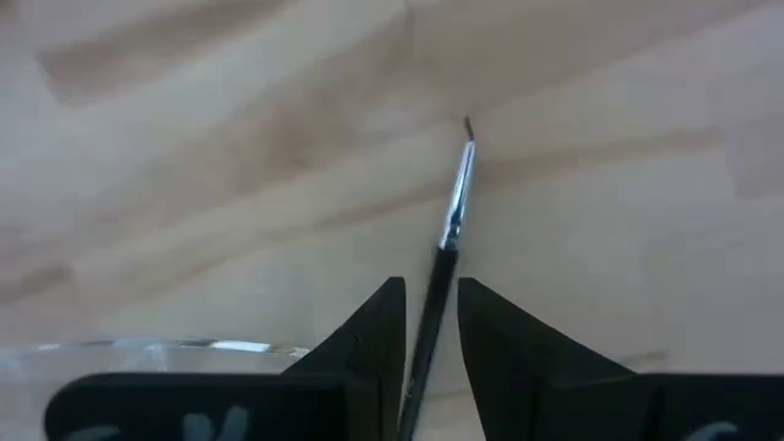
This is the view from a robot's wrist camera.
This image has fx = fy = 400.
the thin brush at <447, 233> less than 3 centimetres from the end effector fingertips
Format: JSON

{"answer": true}

